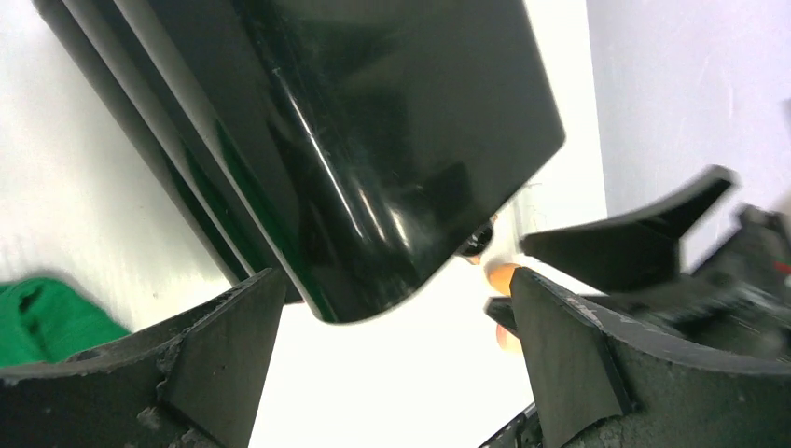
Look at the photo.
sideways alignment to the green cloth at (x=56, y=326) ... left: 19.0 cm
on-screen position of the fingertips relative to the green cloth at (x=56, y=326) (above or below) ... above
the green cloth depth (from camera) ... 22.1 cm
